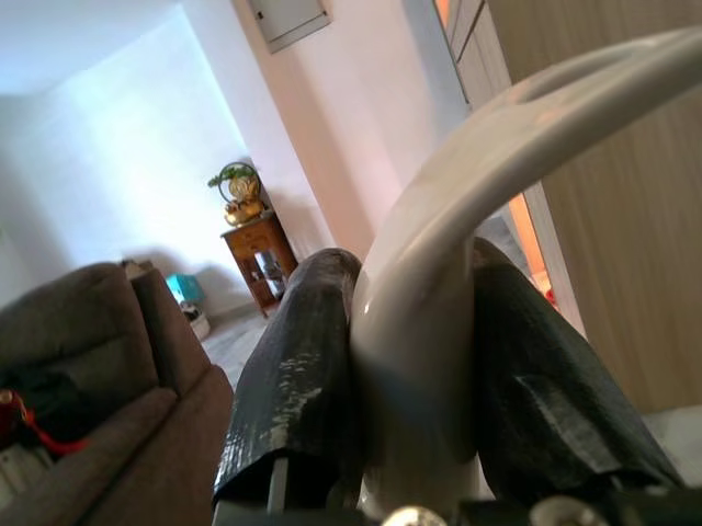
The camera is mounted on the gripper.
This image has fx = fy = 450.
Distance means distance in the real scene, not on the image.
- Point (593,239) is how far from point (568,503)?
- approximately 1072 millimetres
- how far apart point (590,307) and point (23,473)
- approximately 1405 millimetres
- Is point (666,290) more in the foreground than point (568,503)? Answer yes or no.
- no
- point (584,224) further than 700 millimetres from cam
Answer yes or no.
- yes
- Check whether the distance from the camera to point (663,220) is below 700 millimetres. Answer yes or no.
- no
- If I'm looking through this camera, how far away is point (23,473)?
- approximately 1043 millimetres
